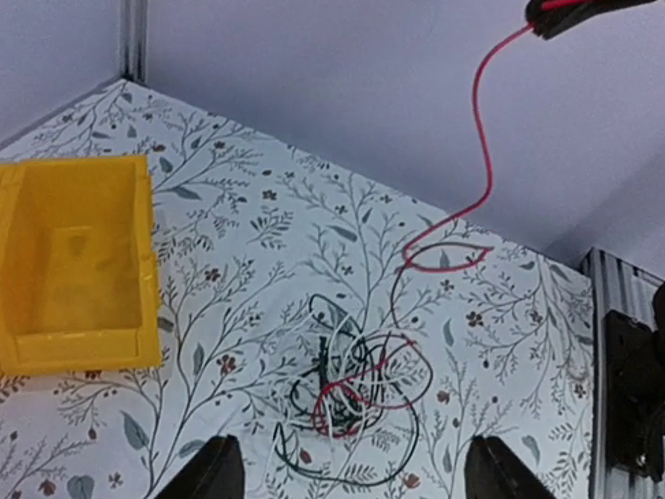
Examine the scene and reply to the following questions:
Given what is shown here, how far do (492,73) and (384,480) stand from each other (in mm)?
430

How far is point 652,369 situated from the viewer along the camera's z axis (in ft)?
1.163

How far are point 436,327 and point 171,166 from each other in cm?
33.1

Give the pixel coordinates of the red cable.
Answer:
(481,131)

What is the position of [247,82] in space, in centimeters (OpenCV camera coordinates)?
(-11.8, -22.8, 60.7)

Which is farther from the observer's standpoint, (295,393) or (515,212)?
(515,212)

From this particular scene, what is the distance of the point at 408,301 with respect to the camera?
1.428 ft

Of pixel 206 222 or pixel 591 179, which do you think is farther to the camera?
pixel 591 179

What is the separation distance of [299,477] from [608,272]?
0.465m

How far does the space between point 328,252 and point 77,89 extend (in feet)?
1.462

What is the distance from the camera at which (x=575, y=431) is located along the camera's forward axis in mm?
362

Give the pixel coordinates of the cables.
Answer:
(351, 395)

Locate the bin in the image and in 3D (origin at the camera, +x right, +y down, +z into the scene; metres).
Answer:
[45,350], at (-0.198, 0.072, 0.277)

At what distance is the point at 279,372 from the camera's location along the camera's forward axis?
35.5cm

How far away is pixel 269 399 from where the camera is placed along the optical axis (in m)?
0.337

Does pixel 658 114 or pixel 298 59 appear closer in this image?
pixel 658 114

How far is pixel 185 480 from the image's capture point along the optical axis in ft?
0.250

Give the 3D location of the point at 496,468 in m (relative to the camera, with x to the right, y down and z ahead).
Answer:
(0.031, 0.043, 0.081)

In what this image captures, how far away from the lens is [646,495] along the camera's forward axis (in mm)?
317

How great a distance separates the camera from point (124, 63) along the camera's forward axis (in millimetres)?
639
